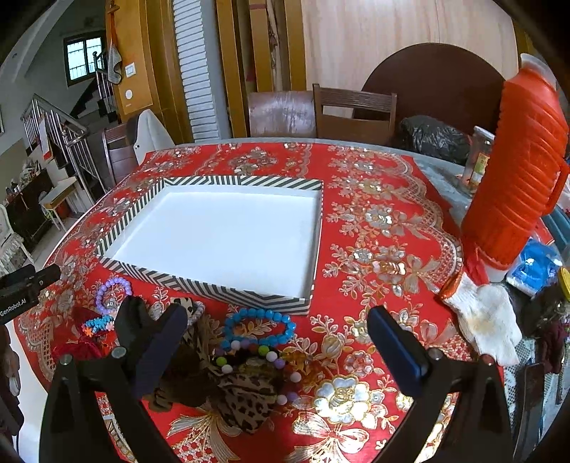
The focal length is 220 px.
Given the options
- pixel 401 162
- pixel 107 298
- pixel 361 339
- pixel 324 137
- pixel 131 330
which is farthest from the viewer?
pixel 324 137

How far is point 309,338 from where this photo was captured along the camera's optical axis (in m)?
0.200

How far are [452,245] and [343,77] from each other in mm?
1067

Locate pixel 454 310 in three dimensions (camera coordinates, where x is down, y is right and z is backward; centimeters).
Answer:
(7.9, 21.4, -18.7)

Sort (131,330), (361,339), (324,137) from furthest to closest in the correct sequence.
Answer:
(324,137) → (361,339) → (131,330)

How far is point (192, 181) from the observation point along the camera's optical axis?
0.398 m

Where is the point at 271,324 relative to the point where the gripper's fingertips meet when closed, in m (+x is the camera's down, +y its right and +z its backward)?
(0.047, -0.005, -0.086)

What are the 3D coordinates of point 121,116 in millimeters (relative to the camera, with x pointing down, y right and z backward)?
(-855, -1034, -1006)

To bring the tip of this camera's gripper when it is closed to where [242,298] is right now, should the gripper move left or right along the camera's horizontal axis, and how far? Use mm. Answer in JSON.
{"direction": "left", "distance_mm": 34}

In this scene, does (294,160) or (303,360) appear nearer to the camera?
(303,360)

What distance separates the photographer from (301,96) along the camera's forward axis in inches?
33.59

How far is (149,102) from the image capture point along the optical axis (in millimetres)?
930

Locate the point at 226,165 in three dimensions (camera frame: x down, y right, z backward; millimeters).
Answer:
(-194, -121, -507)

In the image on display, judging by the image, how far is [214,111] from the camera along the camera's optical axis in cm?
103.9

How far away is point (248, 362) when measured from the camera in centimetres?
16.9

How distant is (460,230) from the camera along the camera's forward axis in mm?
261

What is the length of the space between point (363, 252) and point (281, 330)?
15.1 centimetres

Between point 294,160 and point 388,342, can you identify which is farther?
point 294,160

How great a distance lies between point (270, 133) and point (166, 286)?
0.998 metres

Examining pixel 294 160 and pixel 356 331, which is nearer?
pixel 356 331

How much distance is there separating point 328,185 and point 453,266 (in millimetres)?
269

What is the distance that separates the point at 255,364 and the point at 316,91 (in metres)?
1.004

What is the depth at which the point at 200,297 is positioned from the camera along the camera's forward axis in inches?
9.44

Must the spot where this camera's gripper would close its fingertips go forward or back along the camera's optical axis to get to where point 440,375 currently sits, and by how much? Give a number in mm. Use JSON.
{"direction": "back", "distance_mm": 82}

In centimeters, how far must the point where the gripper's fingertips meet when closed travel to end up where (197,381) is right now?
9.1

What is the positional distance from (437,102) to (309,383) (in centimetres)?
127.5

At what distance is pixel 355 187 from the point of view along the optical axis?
1.301 feet
